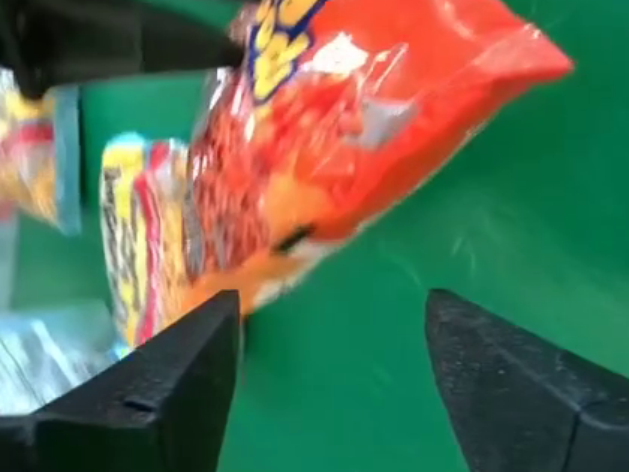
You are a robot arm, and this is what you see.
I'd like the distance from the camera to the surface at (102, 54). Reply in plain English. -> I'd estimate 17.1 cm.
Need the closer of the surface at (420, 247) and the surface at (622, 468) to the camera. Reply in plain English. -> Should be the surface at (622, 468).
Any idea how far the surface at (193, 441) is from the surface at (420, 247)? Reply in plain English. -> approx 13.6 cm
